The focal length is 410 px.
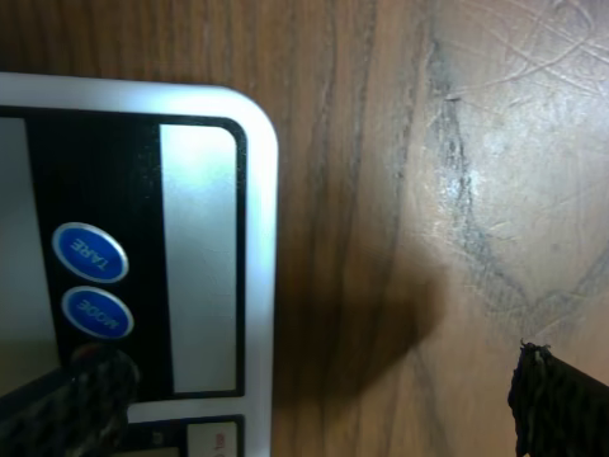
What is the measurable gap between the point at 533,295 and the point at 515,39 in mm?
70

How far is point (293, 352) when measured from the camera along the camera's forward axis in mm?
118

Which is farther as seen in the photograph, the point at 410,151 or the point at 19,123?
the point at 410,151

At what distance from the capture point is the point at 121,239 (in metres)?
0.09

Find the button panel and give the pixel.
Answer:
(93, 274)

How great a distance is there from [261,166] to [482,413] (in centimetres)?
10.6

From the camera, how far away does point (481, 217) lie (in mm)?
110

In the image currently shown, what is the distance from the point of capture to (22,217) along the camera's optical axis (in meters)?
0.08

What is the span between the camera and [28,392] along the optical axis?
7.2 cm

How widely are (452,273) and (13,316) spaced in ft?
0.35

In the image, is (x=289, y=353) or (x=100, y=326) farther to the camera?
(x=289, y=353)

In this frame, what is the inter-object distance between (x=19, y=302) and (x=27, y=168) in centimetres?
2.9

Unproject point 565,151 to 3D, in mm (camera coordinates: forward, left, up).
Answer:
(106, -70, 21)

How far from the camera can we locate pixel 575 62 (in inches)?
3.95

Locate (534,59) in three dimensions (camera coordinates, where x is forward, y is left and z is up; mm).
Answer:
(100, -58, 42)

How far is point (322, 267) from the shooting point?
0.364ft

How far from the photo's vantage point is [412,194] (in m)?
0.11
